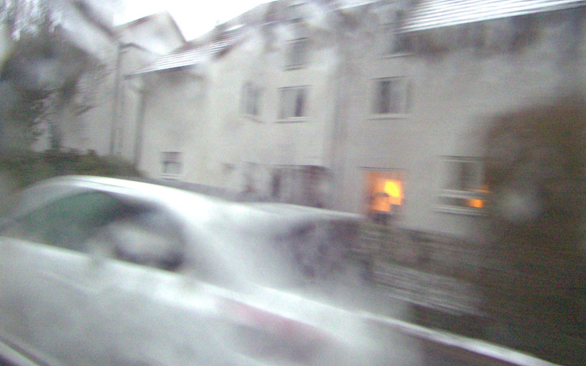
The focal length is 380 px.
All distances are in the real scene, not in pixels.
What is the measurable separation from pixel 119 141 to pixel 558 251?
66.0 ft

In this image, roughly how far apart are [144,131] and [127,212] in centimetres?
1219

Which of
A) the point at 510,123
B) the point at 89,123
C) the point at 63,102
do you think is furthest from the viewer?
the point at 89,123

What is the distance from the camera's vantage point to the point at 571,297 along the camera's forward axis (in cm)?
388

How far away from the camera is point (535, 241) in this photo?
4939 mm

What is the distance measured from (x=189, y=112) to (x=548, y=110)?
33.4ft

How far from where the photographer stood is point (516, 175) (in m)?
4.81

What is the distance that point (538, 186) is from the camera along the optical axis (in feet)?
14.8

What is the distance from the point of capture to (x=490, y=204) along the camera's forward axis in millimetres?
4966

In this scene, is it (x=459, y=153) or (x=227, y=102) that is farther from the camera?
(x=227, y=102)

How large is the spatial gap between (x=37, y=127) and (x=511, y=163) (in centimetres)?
1637

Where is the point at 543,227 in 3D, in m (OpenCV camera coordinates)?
(2.95, 0.51, 4.65)

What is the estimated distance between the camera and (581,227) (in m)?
4.65

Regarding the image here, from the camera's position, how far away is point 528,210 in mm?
4916

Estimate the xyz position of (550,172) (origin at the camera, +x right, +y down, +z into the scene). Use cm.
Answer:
(289, -11, 445)

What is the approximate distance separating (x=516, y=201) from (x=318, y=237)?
11.6 ft

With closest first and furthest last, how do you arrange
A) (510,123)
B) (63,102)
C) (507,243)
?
(507,243), (510,123), (63,102)

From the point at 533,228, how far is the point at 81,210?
5.01 meters

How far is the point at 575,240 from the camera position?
457 centimetres

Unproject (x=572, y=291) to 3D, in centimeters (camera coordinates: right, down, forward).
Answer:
(274, 103, 387)

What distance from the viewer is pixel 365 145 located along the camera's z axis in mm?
12542

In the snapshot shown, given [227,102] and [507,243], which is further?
[227,102]

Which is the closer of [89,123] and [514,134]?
[514,134]
